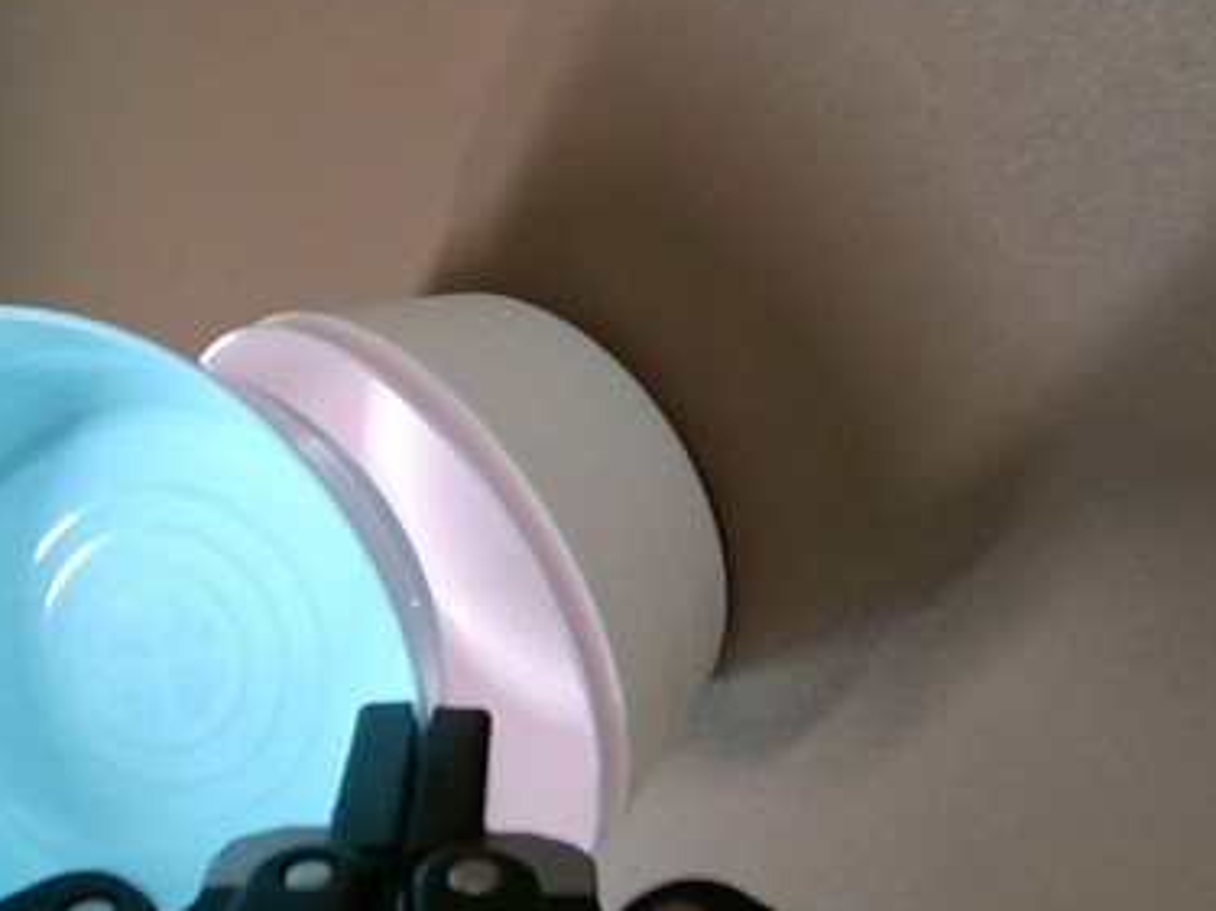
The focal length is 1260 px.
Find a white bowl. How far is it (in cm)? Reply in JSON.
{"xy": [624, 481], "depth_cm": 22.2}
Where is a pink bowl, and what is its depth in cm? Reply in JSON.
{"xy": [481, 614], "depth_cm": 23.1}
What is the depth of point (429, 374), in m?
0.21
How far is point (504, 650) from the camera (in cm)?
23.1
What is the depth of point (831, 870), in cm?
25.6
